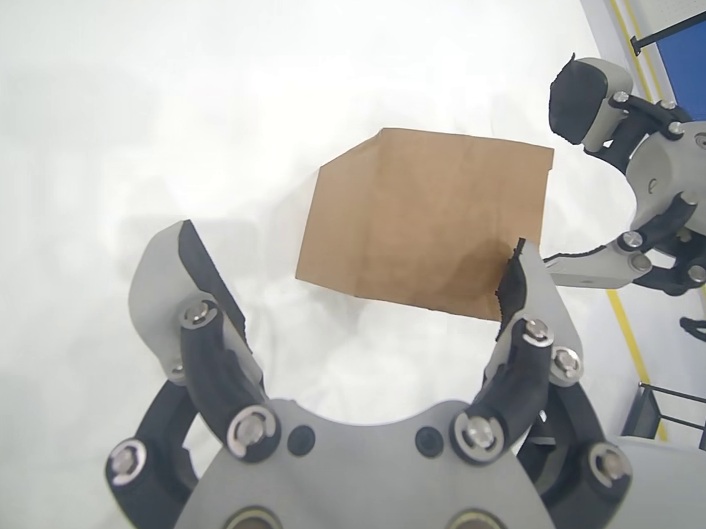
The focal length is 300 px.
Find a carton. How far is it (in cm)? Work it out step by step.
Position in the image: (424, 221)
Endpoints: (409, 304), (440, 133)
Apparent size = sqrt((440 - 409)**2 + (304 - 133)**2) = 174 px
Actual size ~ 7.3 cm
Depth = focal length * actual size / apparent size = 300 * 7.3 / 174 = 12.6 cm
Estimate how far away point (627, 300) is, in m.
1.748
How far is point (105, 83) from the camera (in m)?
0.144
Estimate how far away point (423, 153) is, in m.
0.127
